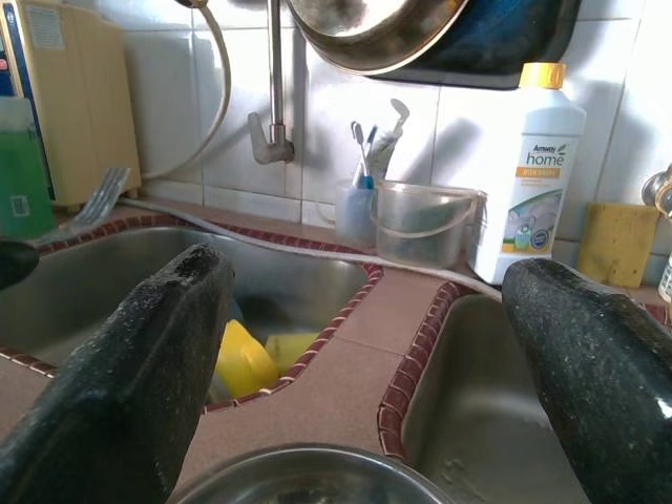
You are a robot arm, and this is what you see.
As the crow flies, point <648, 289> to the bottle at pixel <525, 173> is 0.197 m.
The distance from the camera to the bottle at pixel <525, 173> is 0.411 m.
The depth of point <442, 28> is 0.432 m.
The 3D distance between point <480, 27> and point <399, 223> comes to 0.215 m.
